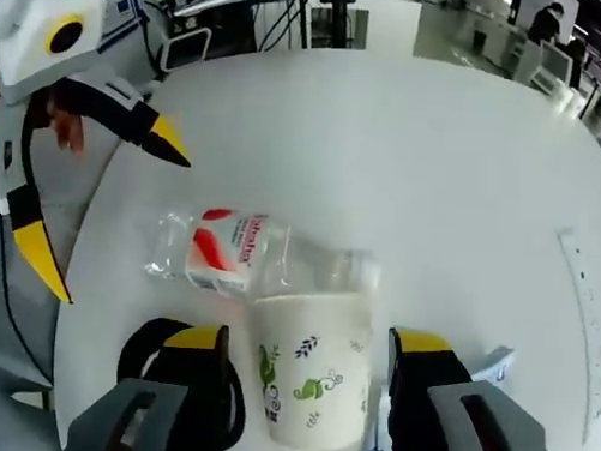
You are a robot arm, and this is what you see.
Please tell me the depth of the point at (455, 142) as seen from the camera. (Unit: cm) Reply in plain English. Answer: Somewhere near 26.2 centimetres.
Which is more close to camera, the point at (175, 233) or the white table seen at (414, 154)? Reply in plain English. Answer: The point at (175, 233) is nearer.
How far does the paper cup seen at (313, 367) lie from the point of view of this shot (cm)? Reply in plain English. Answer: I'd say 9.8 centimetres.
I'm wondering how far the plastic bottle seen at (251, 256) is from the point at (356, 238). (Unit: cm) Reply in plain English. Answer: It comes to 9.7 centimetres.
